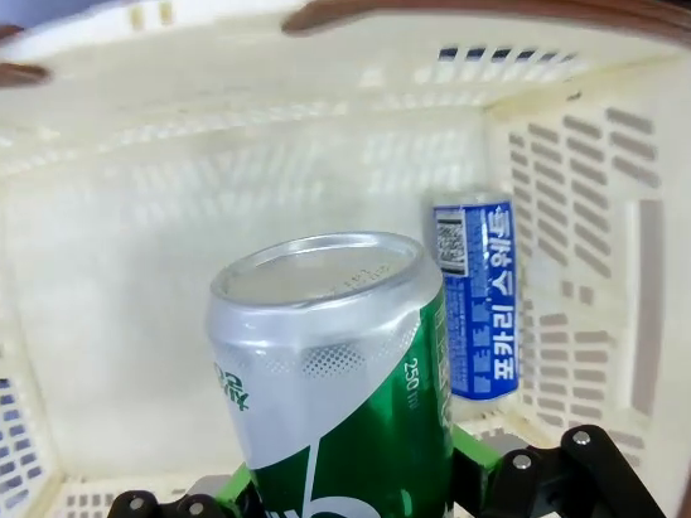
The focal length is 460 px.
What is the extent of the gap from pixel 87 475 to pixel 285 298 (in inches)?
12.41

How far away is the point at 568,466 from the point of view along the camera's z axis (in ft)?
0.313

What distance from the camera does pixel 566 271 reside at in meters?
0.242

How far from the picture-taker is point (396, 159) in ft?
0.971

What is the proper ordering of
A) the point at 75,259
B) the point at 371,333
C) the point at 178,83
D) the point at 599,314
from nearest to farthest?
1. the point at 371,333
2. the point at 178,83
3. the point at 599,314
4. the point at 75,259

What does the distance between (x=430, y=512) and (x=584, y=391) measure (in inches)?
7.10

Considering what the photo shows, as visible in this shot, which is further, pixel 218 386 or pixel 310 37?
pixel 218 386

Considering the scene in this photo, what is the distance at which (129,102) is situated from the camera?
0.156m

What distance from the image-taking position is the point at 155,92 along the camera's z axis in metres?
0.152

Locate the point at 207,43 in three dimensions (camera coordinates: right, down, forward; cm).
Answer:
(-3.8, -6.0, 11.3)

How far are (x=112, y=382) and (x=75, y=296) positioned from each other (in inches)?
2.56

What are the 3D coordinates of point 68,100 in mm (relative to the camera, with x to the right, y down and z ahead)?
(-94, -55, 130)

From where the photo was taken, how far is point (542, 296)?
10.56 inches

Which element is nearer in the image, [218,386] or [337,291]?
[337,291]

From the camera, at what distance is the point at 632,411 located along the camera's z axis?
0.191 meters

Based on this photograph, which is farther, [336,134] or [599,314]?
[336,134]

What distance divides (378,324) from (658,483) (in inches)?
7.59

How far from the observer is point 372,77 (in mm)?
187

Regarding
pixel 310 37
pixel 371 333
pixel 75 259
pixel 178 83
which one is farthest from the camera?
pixel 75 259

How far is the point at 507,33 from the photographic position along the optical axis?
0.434 ft

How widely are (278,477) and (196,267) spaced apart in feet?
0.694

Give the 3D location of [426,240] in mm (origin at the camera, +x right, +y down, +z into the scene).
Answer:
(56, -13, 308)

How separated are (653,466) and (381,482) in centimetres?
17.4
